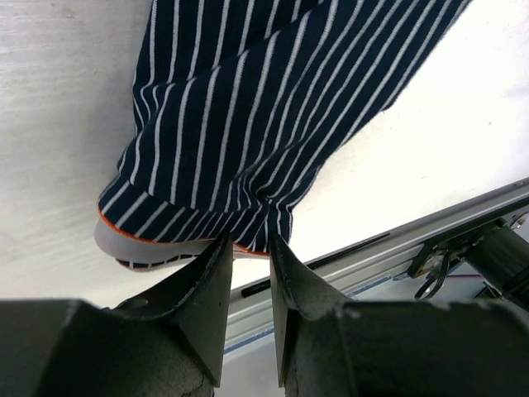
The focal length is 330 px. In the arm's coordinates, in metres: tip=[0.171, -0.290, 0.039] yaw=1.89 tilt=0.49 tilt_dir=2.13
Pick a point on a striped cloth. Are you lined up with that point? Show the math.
Striped cloth: at (252, 88)
Spot straight below the gripper: (248, 234)
Offset right in the picture ≈ 0.003 m
Offset up in the picture ≈ 0.071 m
Picture right, in the arm's axes = (cos(yaw), sin(yaw)) = (cos(1.89), sin(1.89)) = (-0.314, 0.949)
Picture up, in the arm's axes = (-sin(yaw), cos(yaw)) = (-0.949, -0.314)
Move = offset right × picture right + offset up × picture up = 0.003 × (-0.314, 0.949) + 0.071 × (-0.949, -0.314) = (-0.068, -0.019) m
Target = tip + move = (0.171, -0.290) + (-0.068, -0.019) = (0.103, -0.309) m
Distance to move = √((-0.068)² + (-0.019)²) = 0.071 m
Lined up (within 0.02 m)? 0.071 ≥ 0.02, so no
